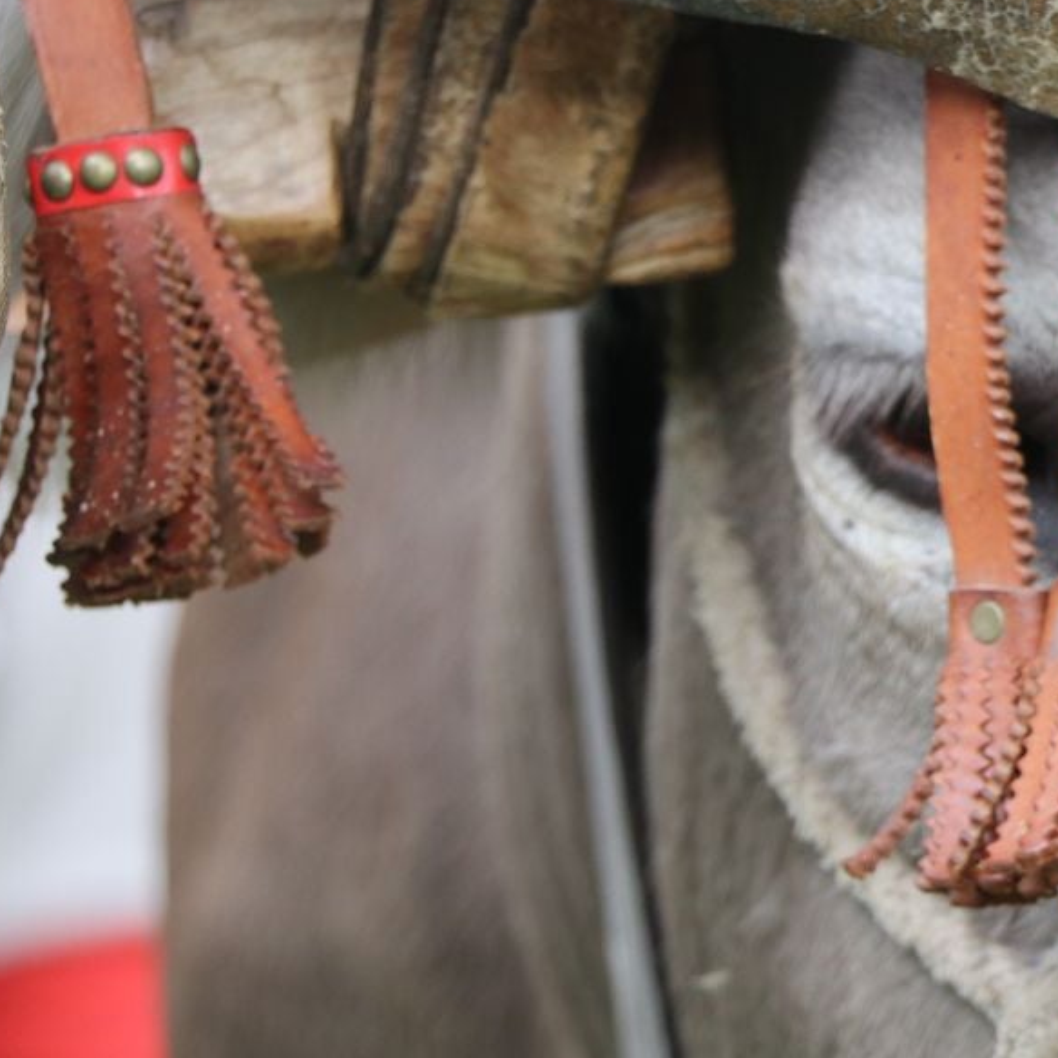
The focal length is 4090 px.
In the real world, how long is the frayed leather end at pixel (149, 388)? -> 10 centimetres
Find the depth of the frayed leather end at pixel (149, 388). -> 90 centimetres
